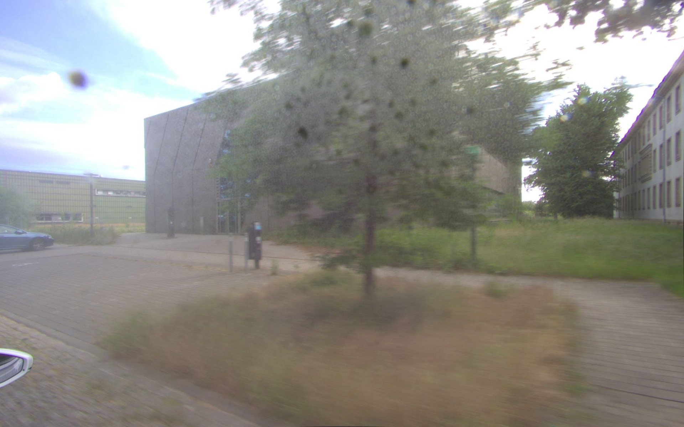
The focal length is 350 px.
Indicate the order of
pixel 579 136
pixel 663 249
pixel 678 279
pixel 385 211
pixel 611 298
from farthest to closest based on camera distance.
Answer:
pixel 579 136 > pixel 663 249 > pixel 678 279 > pixel 611 298 > pixel 385 211

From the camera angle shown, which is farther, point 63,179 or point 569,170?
point 63,179

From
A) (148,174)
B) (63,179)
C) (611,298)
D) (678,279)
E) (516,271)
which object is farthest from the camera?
(63,179)

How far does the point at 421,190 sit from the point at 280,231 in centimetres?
1440

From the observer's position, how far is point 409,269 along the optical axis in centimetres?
972

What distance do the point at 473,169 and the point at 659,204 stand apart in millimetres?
40435

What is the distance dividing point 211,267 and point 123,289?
2960 millimetres

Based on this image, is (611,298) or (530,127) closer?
(530,127)

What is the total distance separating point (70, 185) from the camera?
71.6 m

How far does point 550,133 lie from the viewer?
3840 millimetres

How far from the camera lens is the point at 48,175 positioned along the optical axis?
225ft

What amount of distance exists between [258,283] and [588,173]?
4340 centimetres

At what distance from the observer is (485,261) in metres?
9.26

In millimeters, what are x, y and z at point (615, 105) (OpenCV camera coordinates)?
(2299, -926, 2949)

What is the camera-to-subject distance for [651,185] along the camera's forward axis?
3642cm

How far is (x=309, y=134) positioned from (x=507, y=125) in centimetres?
224

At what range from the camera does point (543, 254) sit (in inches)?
416

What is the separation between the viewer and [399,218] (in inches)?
270

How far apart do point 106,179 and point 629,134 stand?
95.2 meters

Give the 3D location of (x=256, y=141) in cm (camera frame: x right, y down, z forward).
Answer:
(-114, -101, 467)

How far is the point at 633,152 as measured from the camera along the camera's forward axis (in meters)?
47.2

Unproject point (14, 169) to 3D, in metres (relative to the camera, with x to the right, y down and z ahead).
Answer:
(-60.28, -8.99, 64.29)

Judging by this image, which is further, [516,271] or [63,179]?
[63,179]
